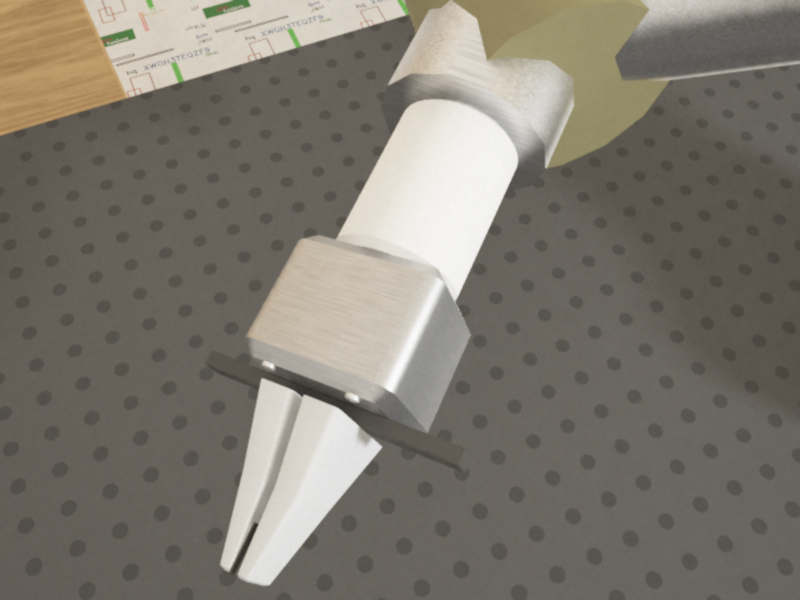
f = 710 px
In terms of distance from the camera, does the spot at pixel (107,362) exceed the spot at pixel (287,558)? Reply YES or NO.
YES
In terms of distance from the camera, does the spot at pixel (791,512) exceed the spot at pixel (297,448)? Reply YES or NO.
YES
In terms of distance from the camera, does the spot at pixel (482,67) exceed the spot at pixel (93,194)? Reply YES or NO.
NO
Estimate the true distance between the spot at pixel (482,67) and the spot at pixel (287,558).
184 millimeters
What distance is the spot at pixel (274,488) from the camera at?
228 millimeters
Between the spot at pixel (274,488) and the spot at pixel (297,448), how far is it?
15 millimeters
